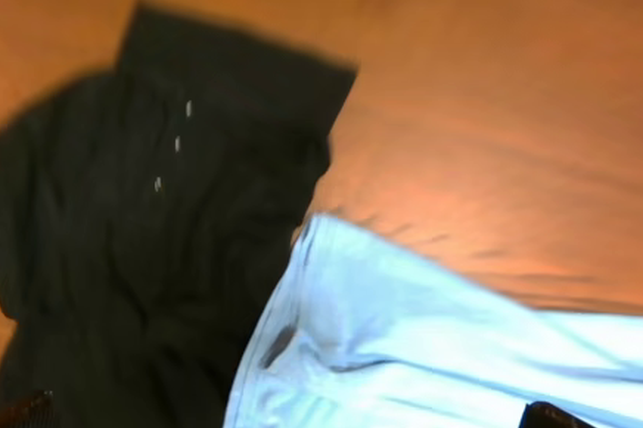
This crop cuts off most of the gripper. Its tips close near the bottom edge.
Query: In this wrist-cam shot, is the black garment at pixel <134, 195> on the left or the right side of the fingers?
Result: Left
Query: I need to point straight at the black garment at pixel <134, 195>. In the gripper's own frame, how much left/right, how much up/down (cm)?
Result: Left: 13.6 centimeters, down: 6.8 centimeters
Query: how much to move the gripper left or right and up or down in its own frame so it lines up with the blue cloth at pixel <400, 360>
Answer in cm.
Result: Right: 9.4 centimeters, down: 19.8 centimeters
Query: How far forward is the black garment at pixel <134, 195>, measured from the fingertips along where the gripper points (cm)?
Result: 32.0 centimeters
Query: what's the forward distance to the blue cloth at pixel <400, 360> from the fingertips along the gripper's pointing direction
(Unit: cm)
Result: 26.1 centimeters
